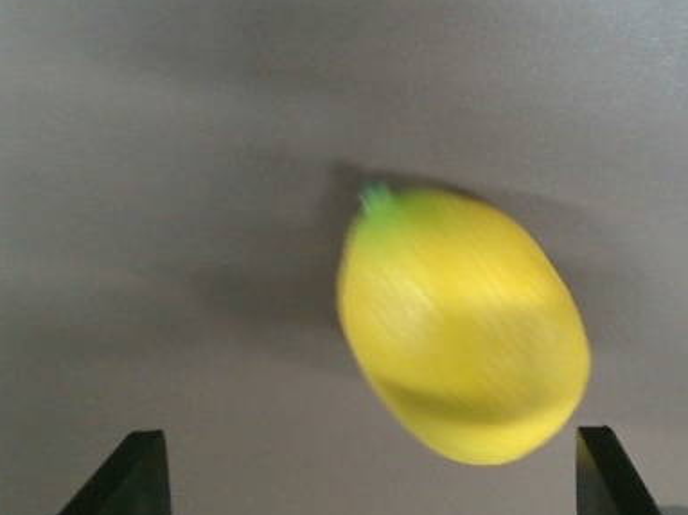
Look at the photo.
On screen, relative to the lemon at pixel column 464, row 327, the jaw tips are lower.
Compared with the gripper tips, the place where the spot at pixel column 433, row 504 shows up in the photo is lower.
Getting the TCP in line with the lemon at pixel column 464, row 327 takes 2.0 cm to the right and 3.0 cm up.
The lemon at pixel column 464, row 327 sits 15.1 cm from the camera.
